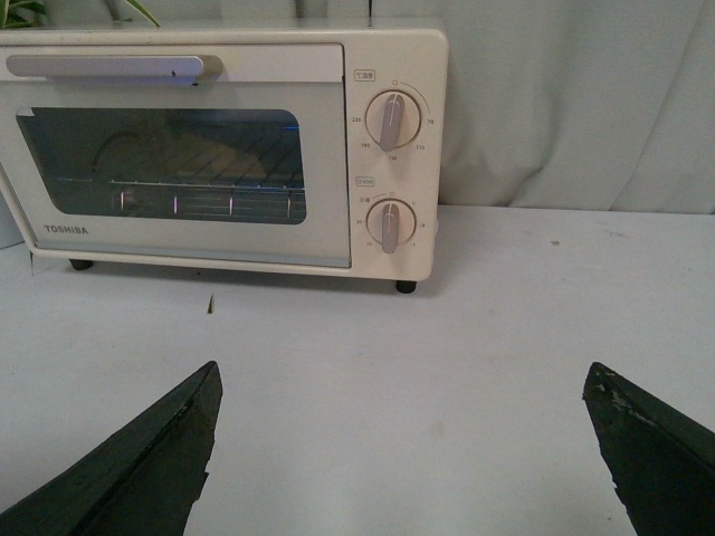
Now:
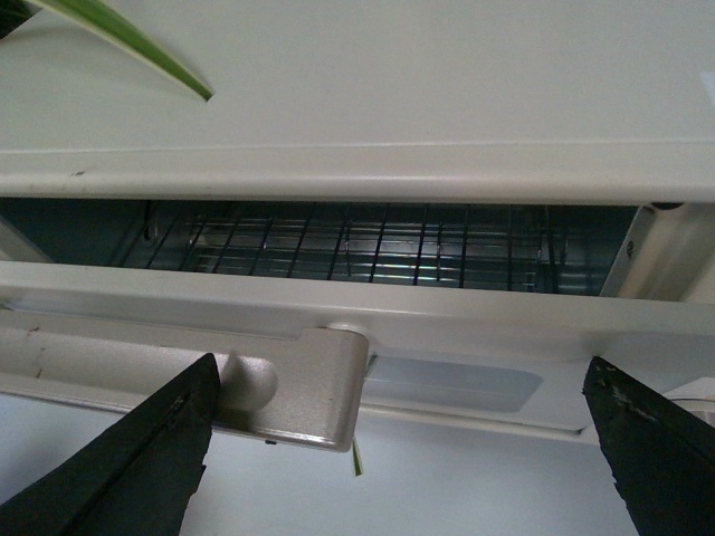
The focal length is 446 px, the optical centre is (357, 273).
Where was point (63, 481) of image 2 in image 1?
on the gripper
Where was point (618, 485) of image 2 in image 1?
on the gripper
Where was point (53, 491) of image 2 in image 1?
on the gripper
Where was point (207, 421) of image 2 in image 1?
on the gripper
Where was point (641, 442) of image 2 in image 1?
on the gripper
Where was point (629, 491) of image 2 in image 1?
on the gripper
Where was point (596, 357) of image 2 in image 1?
on the gripper
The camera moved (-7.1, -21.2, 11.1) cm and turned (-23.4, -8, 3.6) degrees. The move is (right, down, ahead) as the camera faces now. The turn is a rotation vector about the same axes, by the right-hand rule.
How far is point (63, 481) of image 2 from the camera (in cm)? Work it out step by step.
Match in image 1: it moves with the camera, so can't triangulate
Depth ≈ 6.4 cm
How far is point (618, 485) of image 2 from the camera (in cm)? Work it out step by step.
Match in image 1: it moves with the camera, so can't triangulate
Depth ≈ 9.0 cm
